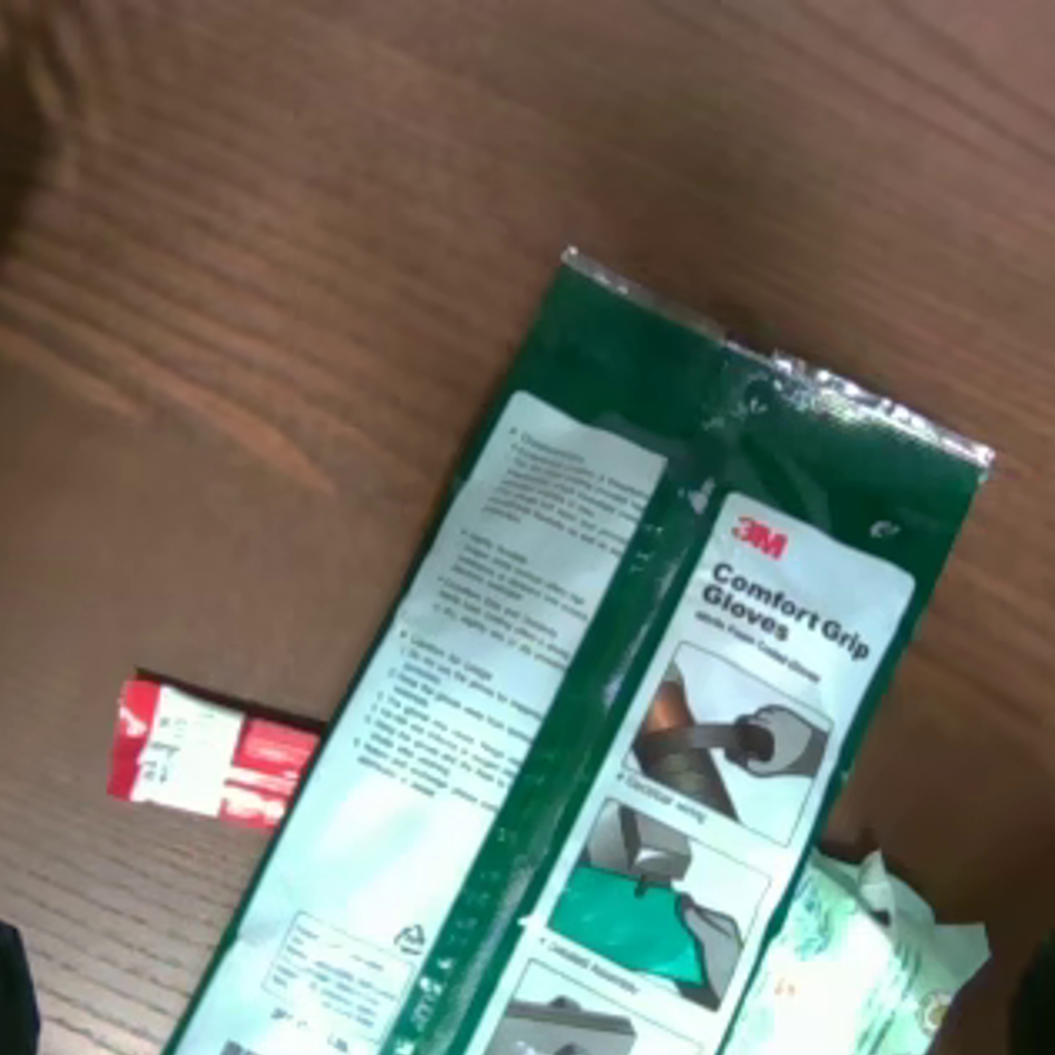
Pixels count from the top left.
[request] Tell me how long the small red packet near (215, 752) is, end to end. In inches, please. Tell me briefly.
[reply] The longest measurement of the small red packet near (215, 752) is around 2.1 inches.
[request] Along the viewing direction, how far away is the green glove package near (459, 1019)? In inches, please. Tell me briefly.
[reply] The green glove package near (459, 1019) sits 11.2 inches from the camera.
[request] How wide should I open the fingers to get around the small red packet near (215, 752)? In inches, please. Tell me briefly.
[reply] Side to side, the width of the small red packet near (215, 752) is about 1.3 inches.
